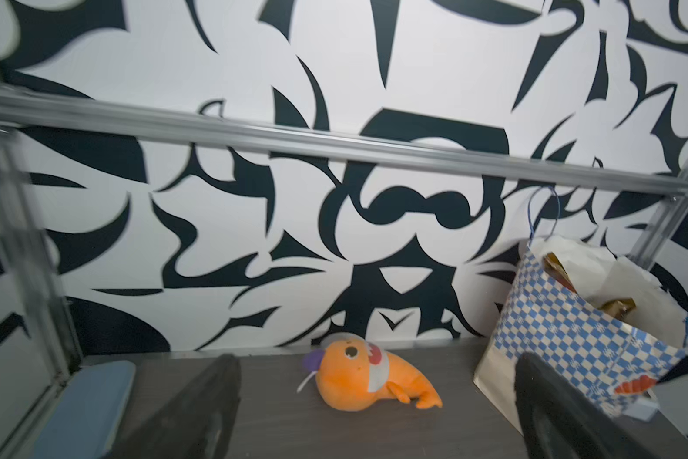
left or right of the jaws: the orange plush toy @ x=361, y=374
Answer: left
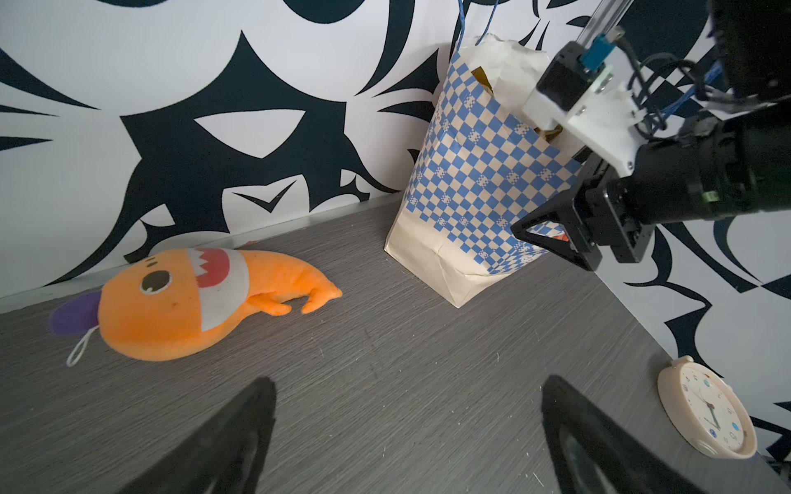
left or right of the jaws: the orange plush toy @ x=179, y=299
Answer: left
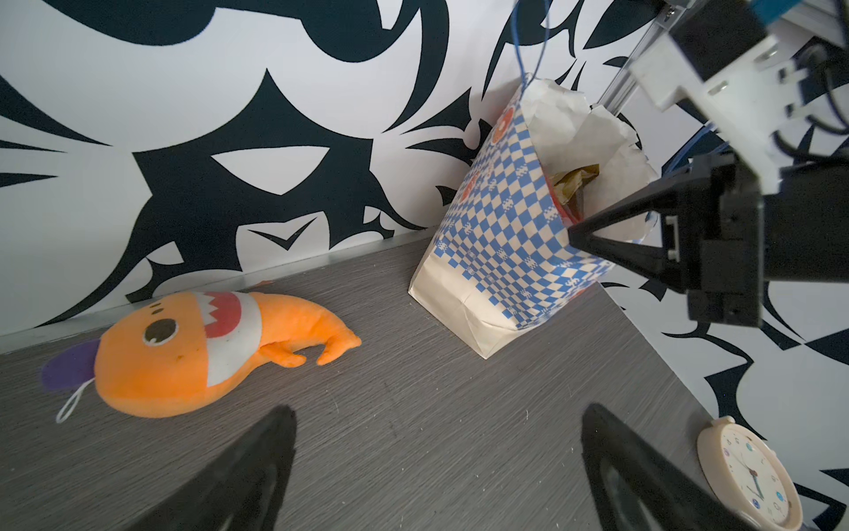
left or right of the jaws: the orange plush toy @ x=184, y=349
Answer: left
